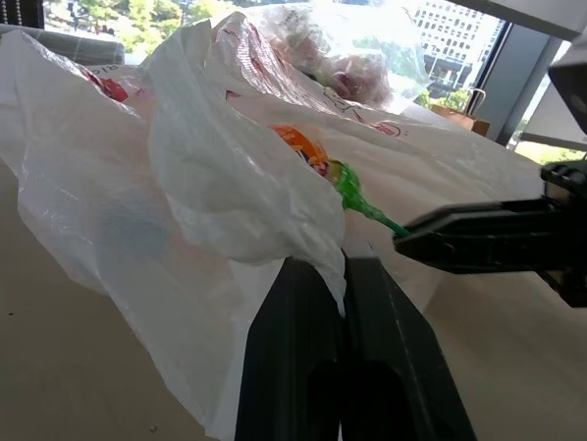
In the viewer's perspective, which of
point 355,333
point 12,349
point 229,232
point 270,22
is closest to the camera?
point 355,333

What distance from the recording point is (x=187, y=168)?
98 mm

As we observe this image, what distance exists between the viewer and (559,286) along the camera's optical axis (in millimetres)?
172

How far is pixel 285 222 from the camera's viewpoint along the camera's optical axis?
0.09 m

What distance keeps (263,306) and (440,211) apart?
13.0 centimetres

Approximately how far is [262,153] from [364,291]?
0.04 m

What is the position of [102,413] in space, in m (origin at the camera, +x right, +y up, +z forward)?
(-0.061, -0.061, 0.121)

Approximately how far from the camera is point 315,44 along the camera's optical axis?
0.51 meters

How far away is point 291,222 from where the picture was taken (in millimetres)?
87

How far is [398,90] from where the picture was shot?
2.008 ft

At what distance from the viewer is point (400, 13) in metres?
0.57

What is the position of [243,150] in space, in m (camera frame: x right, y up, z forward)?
(-0.012, 0.017, 0.096)

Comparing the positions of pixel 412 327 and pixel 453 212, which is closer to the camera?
pixel 412 327

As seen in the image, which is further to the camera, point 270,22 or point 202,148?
point 270,22

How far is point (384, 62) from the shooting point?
1.869 feet

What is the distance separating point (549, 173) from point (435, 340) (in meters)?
0.14

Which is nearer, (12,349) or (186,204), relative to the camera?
(186,204)

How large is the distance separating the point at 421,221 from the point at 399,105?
498 millimetres

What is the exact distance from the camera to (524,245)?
6.56 inches

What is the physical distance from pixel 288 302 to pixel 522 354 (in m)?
0.18

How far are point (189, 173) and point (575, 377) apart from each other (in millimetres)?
209

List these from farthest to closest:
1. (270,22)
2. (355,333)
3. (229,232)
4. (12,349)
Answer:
(270,22)
(12,349)
(229,232)
(355,333)

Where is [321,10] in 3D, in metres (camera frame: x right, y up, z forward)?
(0.036, 0.273, 0.499)
